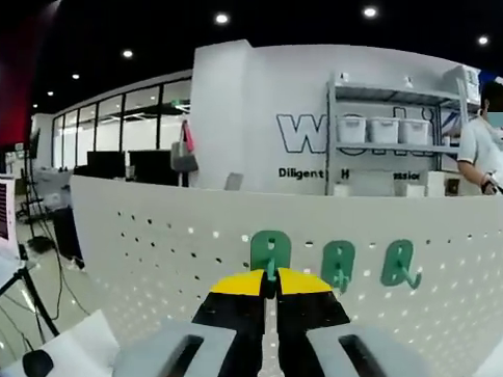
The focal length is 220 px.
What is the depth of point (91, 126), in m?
3.85
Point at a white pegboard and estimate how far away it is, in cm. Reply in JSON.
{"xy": [142, 243], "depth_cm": 19.9}
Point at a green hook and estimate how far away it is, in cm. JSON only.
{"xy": [269, 253], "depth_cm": 16.6}
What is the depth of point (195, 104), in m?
2.54
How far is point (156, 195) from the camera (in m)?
0.19
